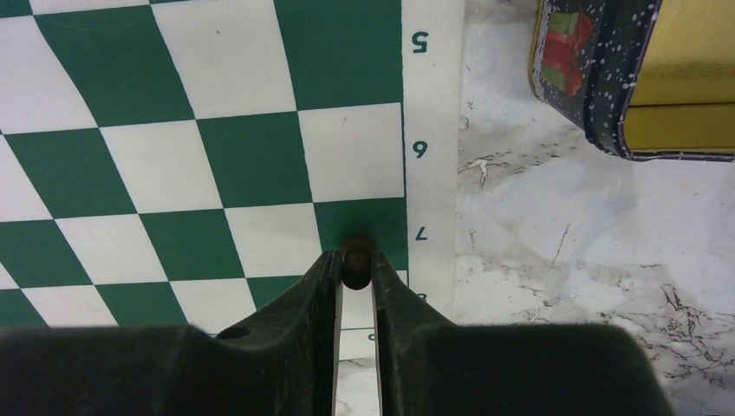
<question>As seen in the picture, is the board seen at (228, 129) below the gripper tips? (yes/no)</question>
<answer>No</answer>
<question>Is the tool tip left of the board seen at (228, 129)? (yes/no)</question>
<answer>No</answer>
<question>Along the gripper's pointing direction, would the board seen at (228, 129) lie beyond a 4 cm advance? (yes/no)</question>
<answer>No</answer>
